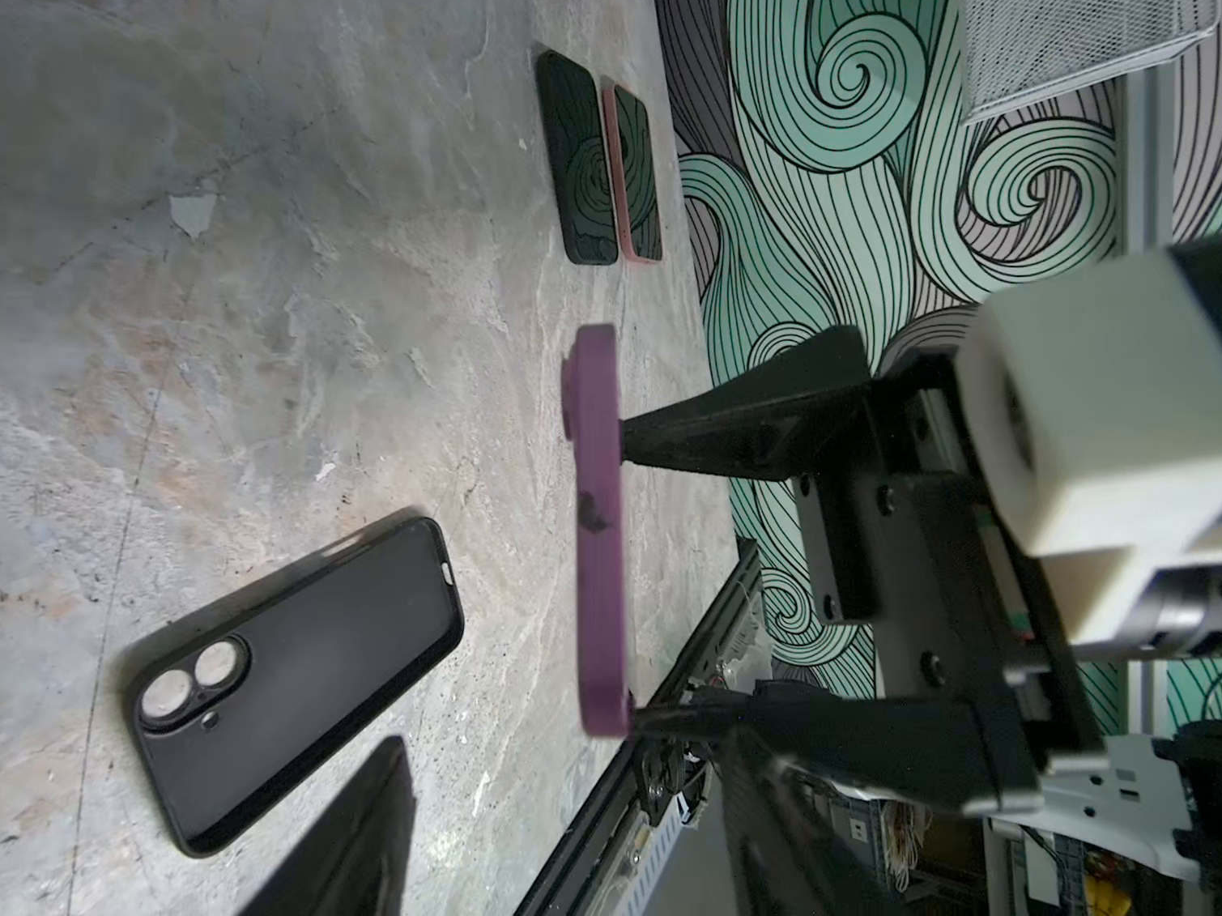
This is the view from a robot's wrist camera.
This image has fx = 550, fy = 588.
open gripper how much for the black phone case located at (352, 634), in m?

Roughly 0.074 metres

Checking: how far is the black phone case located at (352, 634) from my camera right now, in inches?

Roughly 10.4 inches

